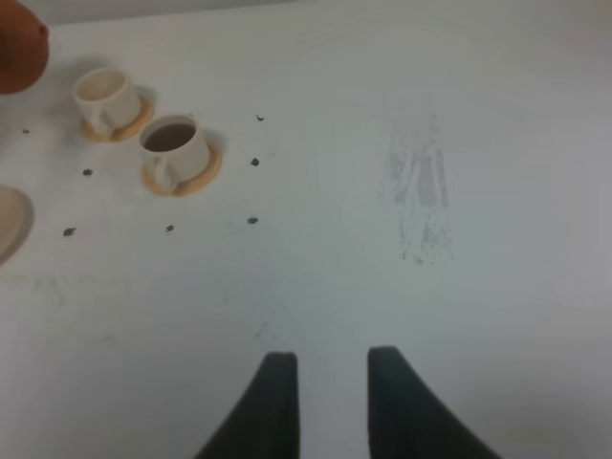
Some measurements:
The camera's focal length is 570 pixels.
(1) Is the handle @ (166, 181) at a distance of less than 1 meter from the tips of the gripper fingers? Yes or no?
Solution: Yes.
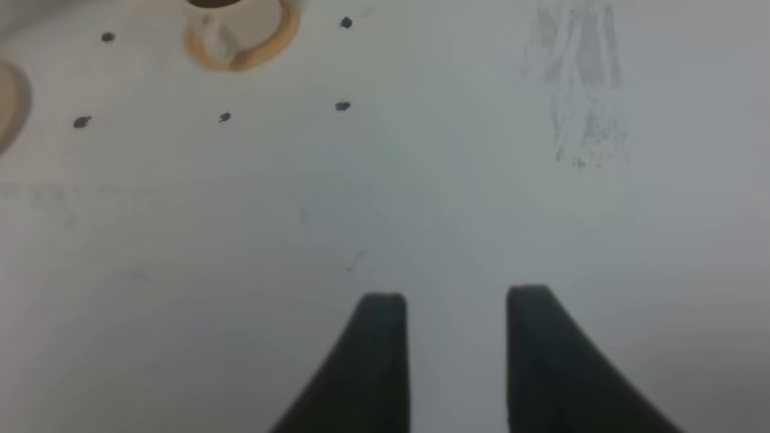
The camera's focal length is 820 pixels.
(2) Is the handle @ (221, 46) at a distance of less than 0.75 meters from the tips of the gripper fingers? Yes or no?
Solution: Yes.
